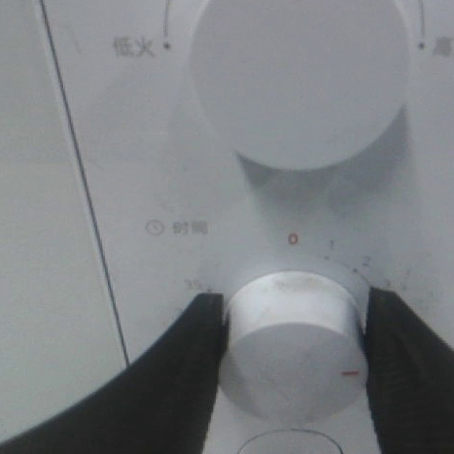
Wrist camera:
Input: what in-plane offset gets the end effector aligned with the power knob at (298,75) in the wrist cam view
[centimeters] Just the number. Positive means right and down.
Output: 0, -6
Input: In this image, how far are the gripper's fingertips from the timer knob at (293,347) (centimeters)? Just the number.
Output: 1
